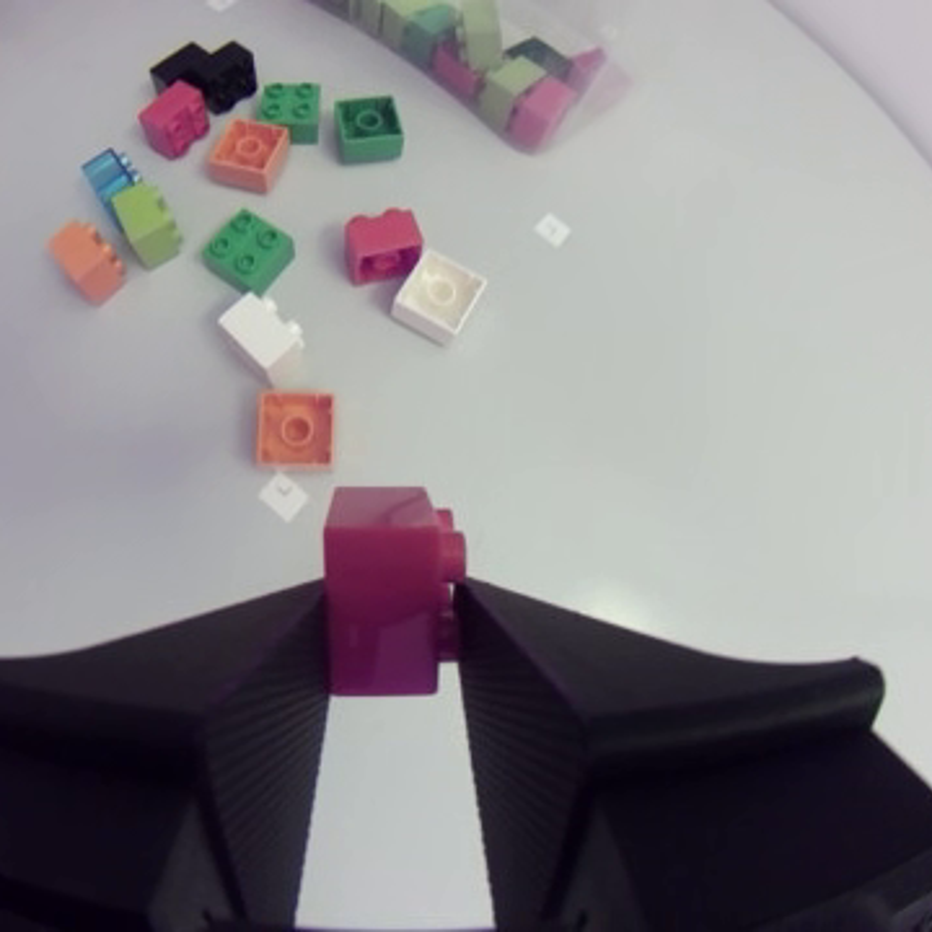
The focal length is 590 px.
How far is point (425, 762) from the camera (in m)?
0.239
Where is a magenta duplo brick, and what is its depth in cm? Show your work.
Position in the image: (389, 594)
Opposite edges: (324, 591), (451, 591)
Apparent size = 451 - 324 = 127 px
Actual size ≈ 2.1 cm
Depth = focal length × actual size / apparent size = 590 × 2.1 / 127 = 9.8 cm
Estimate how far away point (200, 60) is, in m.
0.263
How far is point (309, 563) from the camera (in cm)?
25.2
